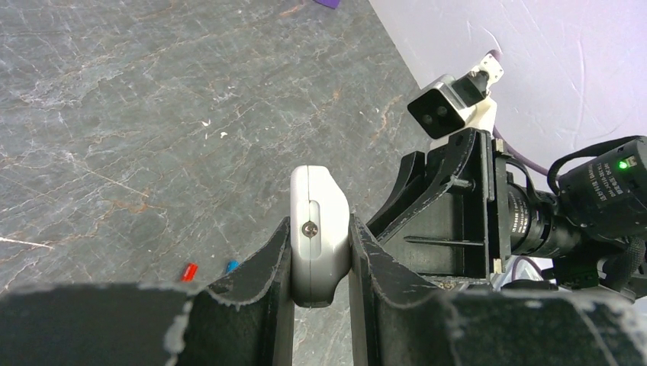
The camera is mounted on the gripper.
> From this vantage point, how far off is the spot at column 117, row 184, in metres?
It's roughly 0.33 m from the lens.
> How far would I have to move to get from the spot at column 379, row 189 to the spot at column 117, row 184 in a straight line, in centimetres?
I'd say 37 cm.
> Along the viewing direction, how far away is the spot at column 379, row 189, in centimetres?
Looks like 55 cm.
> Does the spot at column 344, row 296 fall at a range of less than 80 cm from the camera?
yes
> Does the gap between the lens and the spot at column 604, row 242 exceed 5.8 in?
yes
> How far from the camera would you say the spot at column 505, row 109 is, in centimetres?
I'd estimate 68 cm.
